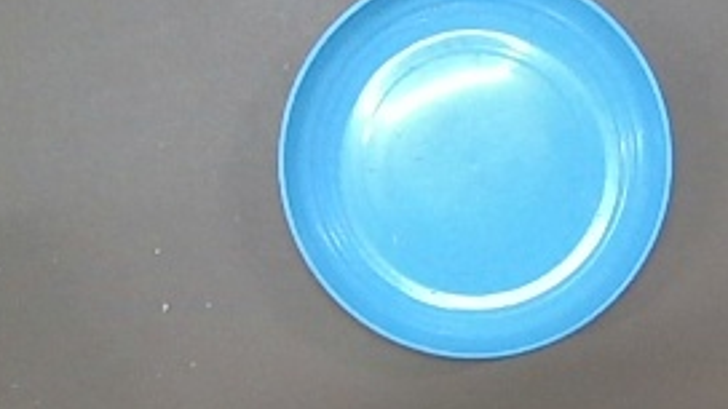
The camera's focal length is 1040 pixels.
- Tell me how wide the blue plate is.
A) 0.196 m
B) 0.068 m
C) 0.334 m
D) 0.115 m
- A)
